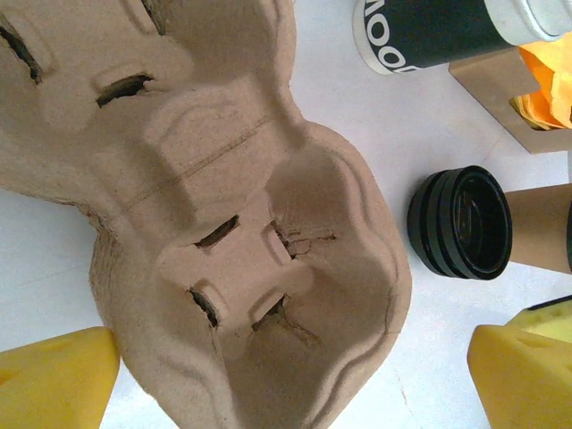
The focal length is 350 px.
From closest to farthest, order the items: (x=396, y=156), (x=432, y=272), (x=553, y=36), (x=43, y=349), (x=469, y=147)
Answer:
(x=43, y=349)
(x=553, y=36)
(x=396, y=156)
(x=432, y=272)
(x=469, y=147)

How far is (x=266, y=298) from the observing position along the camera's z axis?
0.480 ft

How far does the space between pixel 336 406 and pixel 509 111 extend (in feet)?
1.20

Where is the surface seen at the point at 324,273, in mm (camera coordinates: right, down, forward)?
(16, 25, 146)

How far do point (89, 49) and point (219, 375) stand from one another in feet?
0.35

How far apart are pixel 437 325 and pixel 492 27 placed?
246mm

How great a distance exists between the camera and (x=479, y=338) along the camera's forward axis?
0.09 meters

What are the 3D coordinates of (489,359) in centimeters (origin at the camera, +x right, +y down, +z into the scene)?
(5.0, 3.6, 8.5)

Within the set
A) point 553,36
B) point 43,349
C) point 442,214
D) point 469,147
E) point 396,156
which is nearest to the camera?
point 43,349

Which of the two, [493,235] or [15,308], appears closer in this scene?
[15,308]

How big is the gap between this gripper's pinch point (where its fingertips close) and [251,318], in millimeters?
52

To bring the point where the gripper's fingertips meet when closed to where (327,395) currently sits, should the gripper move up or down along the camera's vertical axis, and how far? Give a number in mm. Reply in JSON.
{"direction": "down", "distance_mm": 27}

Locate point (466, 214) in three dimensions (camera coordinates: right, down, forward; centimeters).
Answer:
(14.9, 0.0, 29.0)

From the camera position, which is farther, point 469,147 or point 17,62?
point 469,147

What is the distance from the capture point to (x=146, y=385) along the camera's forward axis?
0.09 m

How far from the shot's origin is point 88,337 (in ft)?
0.28

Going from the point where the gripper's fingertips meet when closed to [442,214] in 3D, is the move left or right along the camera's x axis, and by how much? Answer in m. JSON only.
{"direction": "right", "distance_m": 0.112}

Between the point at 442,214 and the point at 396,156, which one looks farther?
the point at 396,156

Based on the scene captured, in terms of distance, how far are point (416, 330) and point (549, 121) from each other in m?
0.26

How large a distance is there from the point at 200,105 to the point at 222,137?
1.1 cm

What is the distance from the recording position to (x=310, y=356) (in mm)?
129

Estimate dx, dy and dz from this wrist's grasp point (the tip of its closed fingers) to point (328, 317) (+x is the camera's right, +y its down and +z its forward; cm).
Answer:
(1.5, 0.6, 4.4)

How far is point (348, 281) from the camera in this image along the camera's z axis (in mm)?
139

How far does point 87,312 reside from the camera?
0.16m

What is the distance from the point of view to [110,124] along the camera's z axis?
9.6 centimetres

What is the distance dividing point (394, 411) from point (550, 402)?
25.8 cm

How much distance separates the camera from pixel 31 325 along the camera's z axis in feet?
0.48
